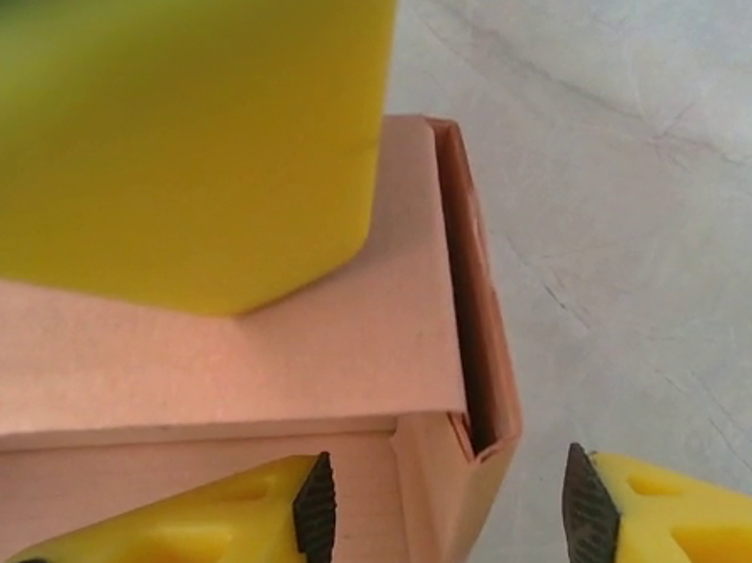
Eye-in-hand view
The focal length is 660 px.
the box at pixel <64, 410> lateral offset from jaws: left by 3.7 centimetres
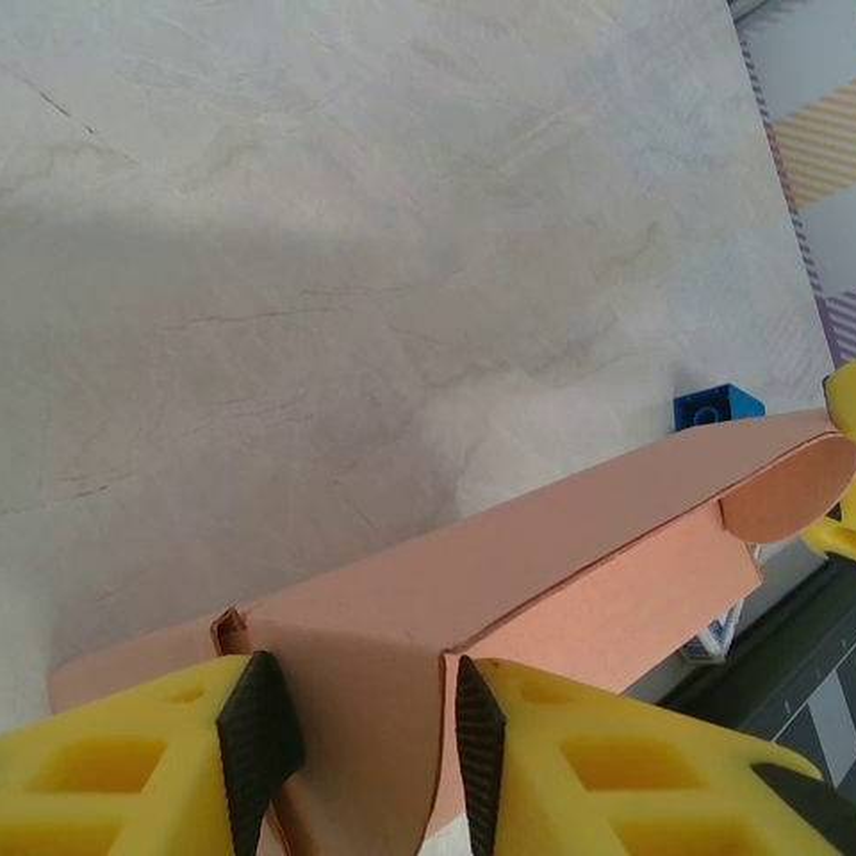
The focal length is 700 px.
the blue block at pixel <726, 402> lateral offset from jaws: right by 19.3 centimetres
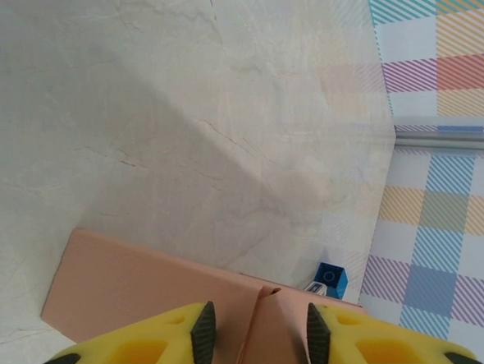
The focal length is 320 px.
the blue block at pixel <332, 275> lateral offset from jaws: right by 9.6 centimetres
